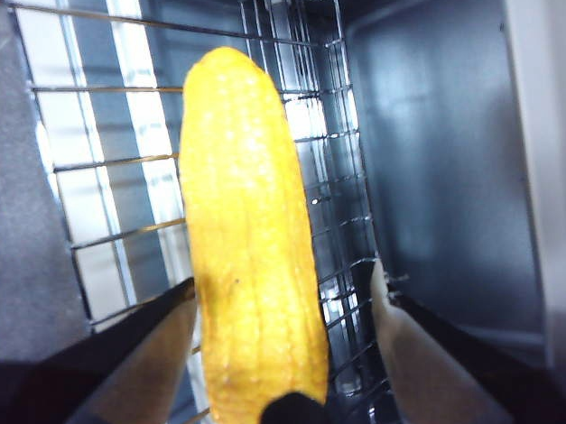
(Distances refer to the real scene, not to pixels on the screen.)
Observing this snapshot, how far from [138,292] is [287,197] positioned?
109 millimetres

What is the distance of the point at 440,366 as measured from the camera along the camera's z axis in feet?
0.293

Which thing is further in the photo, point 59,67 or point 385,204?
point 385,204

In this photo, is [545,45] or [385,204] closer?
[545,45]

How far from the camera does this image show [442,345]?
0.090 m

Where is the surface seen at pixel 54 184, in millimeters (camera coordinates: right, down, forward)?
(-99, -12, 178)

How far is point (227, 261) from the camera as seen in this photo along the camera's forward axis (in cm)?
12.8

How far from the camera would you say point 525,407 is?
0.208 feet

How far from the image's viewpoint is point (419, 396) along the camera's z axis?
0.100m

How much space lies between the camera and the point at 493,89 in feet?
0.771

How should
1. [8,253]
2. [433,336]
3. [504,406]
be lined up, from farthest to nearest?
[8,253]
[433,336]
[504,406]

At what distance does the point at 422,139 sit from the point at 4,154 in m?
0.225

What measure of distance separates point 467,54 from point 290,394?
221 mm

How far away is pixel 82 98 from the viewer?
18.2 centimetres

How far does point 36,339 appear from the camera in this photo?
175 millimetres

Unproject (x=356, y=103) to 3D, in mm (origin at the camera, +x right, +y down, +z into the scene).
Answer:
(50, -74, 276)

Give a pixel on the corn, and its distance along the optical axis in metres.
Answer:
[249, 248], 0.128 metres

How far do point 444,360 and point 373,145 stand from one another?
0.206 m
